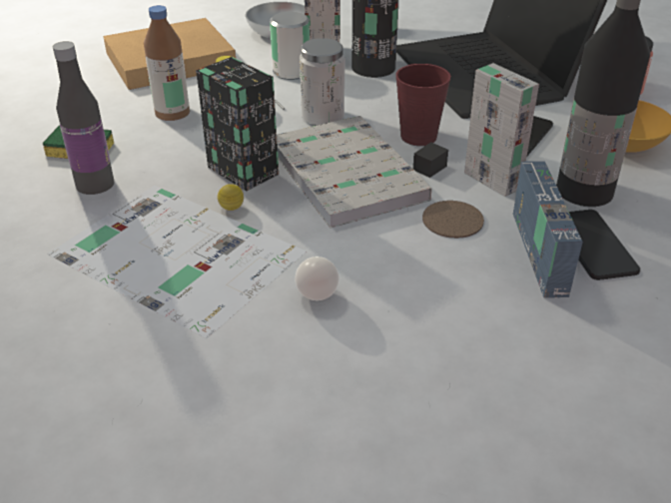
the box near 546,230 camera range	1010 millimetres
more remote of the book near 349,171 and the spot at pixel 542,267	the book near 349,171
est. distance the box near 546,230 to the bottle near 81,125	673 millimetres
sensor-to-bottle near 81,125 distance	1151 millimetres
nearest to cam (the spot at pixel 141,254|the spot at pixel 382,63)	the spot at pixel 141,254
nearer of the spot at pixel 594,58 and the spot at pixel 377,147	the spot at pixel 594,58
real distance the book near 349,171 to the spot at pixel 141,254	345 millimetres
